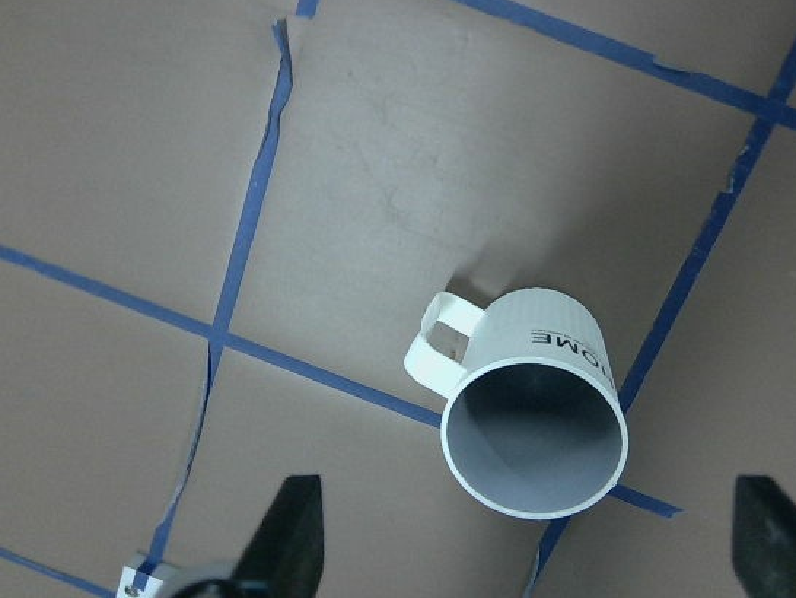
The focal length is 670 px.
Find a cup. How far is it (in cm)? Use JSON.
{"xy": [562, 466], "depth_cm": 32.3}
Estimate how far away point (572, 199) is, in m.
0.351
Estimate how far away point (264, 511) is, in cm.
44.1
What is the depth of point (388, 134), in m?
0.352
